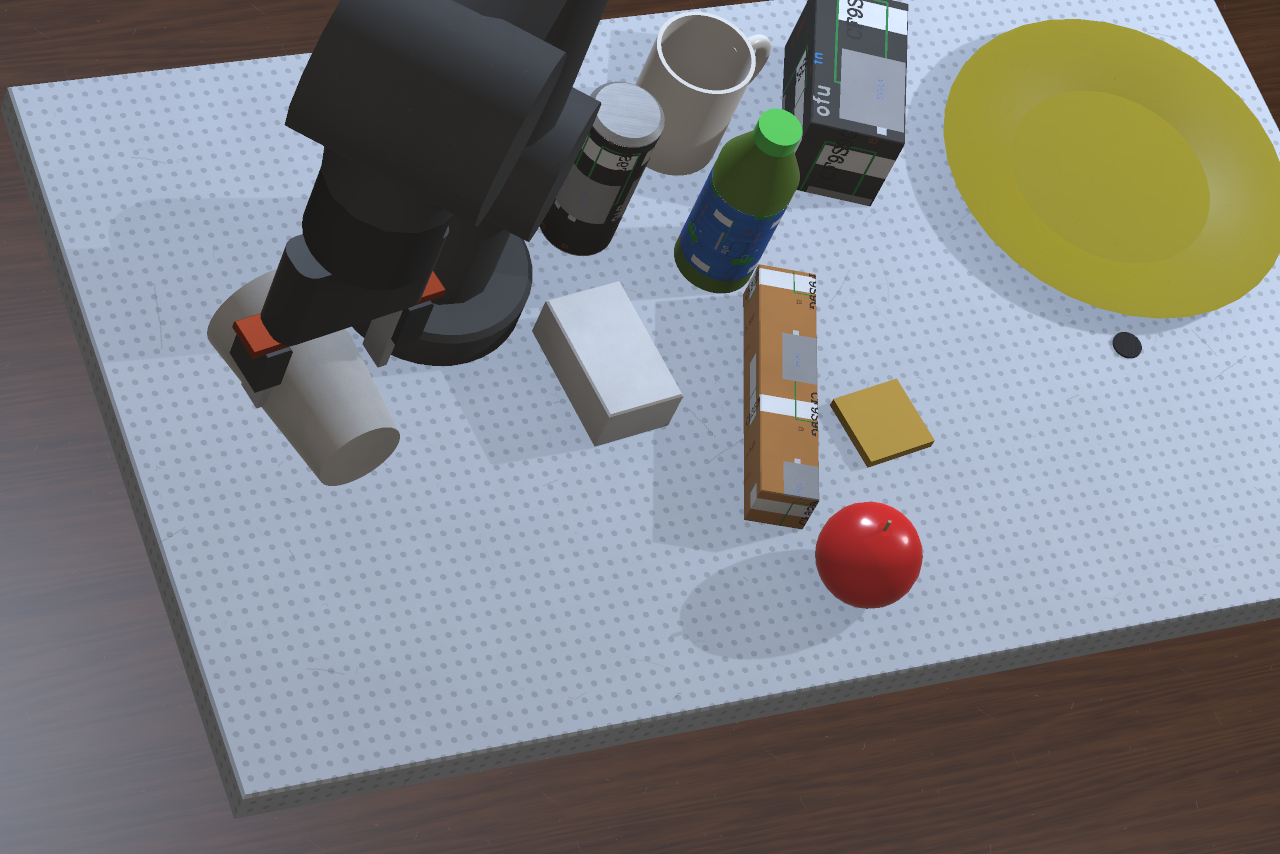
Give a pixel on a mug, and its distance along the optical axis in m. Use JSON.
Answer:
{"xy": [698, 86], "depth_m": 2.885}

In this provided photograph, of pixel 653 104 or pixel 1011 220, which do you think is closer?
pixel 653 104

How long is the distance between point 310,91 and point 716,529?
714mm

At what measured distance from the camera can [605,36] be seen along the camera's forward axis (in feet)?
9.57

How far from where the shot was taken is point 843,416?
2.78 m

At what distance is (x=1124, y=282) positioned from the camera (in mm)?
2914

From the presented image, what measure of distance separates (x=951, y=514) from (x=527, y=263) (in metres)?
0.33

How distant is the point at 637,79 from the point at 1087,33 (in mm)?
376

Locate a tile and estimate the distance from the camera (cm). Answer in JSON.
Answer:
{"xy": [882, 423], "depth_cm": 278.9}

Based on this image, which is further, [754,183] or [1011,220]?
[1011,220]

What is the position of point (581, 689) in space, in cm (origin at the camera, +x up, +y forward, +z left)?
(-16.6, 261.8, 3.7)

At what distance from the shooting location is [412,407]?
2699 mm

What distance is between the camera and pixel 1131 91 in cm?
302.1

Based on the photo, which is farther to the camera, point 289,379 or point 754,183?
point 754,183

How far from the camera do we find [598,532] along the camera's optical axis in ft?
8.81

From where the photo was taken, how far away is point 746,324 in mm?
2803

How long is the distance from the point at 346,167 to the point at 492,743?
562 millimetres

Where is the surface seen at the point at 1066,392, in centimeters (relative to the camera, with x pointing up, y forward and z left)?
(2.4, 285.9, -29.5)

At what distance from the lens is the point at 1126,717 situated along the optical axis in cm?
384.6
